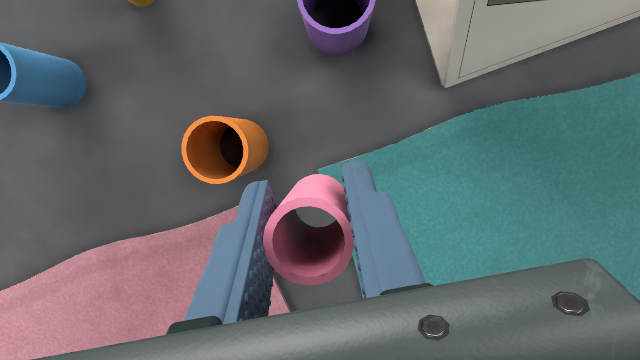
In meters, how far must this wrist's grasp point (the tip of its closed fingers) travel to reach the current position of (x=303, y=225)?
0.029

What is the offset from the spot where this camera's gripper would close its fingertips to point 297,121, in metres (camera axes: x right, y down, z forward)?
(-0.013, -0.050, 0.125)

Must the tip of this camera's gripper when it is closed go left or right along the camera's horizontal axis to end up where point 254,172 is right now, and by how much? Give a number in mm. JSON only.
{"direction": "left", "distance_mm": 48}

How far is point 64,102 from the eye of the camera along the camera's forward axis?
273mm

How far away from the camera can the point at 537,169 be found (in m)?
0.268

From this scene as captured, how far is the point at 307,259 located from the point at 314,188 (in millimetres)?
27

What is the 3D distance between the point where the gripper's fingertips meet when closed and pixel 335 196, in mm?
19

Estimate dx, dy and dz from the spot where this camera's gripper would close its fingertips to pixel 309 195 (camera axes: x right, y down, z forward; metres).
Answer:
(0.001, 0.000, -0.034)

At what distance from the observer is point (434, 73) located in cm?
26.7

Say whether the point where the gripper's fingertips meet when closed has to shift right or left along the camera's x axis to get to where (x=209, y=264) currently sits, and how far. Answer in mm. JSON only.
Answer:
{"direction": "left", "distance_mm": 28}

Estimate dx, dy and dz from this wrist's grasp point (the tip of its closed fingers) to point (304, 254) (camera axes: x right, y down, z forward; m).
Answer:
(-0.002, 0.024, -0.013)

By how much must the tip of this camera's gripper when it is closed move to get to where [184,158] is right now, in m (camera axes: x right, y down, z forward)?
(-0.080, -0.018, 0.070)

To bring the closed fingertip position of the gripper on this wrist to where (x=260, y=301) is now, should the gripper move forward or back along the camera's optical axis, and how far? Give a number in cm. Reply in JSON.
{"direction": "back", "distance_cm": 4.9}

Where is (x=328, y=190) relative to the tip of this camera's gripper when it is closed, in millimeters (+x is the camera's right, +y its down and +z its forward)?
(8, -1, -15)

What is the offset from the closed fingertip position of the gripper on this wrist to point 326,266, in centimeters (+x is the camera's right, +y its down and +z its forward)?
(0.7, 2.5, -2.8)

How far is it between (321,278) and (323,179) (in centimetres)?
5.3

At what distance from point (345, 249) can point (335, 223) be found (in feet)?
0.184

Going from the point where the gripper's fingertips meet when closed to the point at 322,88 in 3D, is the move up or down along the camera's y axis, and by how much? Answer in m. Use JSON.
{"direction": "up", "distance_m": 0.074}

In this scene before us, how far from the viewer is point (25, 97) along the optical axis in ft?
0.780

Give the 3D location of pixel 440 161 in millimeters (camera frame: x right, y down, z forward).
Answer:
(91, -14, 271)
